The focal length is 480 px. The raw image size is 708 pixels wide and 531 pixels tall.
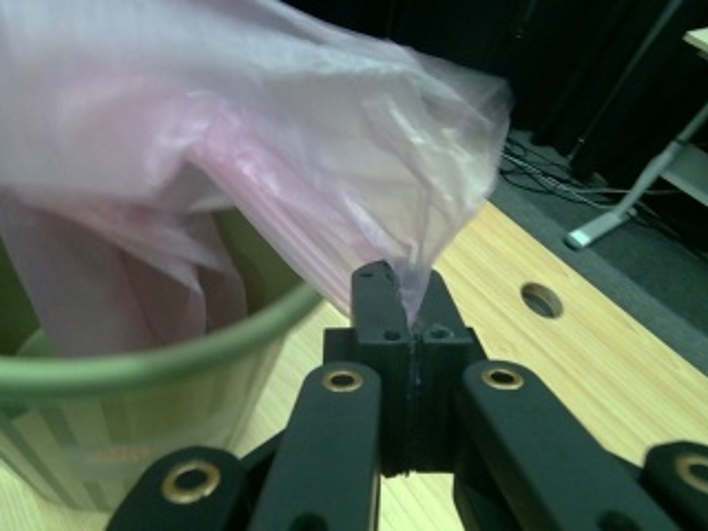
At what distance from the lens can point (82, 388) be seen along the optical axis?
13.5 cm

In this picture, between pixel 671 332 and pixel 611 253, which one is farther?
pixel 611 253

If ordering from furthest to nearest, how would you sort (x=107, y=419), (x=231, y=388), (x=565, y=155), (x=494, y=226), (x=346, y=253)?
1. (x=565, y=155)
2. (x=494, y=226)
3. (x=231, y=388)
4. (x=107, y=419)
5. (x=346, y=253)

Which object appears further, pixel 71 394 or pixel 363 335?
pixel 71 394

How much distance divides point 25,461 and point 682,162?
2089 mm

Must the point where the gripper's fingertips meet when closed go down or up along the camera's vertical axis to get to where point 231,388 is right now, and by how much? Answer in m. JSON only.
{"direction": "down", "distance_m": 0.042}

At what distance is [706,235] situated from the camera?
193.5 cm

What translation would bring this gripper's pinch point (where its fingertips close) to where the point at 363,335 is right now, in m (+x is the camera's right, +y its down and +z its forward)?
(-0.006, 0.003, -0.032)

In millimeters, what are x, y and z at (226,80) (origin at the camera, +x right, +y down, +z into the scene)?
(-36, -53, 136)

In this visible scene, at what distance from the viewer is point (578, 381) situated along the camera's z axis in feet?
1.472

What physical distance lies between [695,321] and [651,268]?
246mm

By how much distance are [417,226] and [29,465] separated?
202 mm

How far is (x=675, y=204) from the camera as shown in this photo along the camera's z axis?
1.961 m

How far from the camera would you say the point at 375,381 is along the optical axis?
69mm

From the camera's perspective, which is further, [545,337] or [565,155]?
[565,155]

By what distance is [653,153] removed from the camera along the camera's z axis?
193.0cm

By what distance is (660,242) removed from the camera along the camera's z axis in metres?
1.937

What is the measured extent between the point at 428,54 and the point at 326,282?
5.563 ft

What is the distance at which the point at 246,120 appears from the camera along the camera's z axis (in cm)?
13.7

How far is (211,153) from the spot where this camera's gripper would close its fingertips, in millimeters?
63

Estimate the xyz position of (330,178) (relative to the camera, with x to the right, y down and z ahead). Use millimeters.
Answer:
(-7, -25, 137)

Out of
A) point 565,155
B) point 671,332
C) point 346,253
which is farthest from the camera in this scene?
point 565,155

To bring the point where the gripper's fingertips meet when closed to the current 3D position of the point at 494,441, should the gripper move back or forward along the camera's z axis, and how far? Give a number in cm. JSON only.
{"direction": "back", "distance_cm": 5.3}

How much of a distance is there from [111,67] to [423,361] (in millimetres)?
128

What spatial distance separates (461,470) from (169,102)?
0.130 m

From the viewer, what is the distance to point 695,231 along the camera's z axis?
1.954 m

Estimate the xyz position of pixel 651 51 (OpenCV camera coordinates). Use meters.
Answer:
(1.114, -0.801, 1.798)
